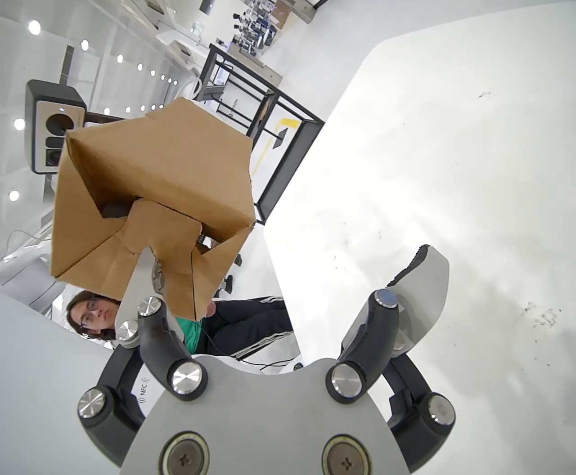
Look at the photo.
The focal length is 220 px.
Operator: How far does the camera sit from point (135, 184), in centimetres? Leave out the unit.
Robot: 11.4
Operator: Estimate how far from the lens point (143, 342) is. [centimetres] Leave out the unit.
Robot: 7.5
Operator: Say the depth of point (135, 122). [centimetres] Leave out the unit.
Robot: 13.0
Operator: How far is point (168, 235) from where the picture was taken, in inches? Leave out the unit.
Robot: 5.0
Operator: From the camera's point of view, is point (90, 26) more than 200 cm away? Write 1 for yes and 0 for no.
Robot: 1
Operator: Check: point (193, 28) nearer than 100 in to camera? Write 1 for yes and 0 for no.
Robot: 0
